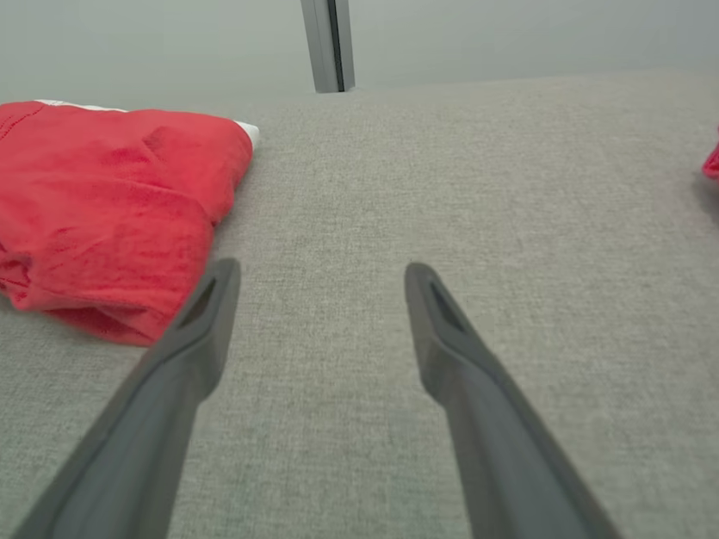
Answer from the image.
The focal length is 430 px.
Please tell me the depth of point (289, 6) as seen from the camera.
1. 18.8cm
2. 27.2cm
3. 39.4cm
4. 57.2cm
4. 57.2cm
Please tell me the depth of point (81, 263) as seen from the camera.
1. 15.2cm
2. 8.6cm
1. 15.2cm
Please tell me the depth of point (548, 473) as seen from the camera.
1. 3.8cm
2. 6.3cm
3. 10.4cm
2. 6.3cm
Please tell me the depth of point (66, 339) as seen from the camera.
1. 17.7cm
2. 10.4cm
1. 17.7cm
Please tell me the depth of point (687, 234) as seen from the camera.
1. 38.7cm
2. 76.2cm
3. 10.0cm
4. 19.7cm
4. 19.7cm
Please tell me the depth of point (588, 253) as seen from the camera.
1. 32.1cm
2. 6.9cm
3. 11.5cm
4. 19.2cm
4. 19.2cm
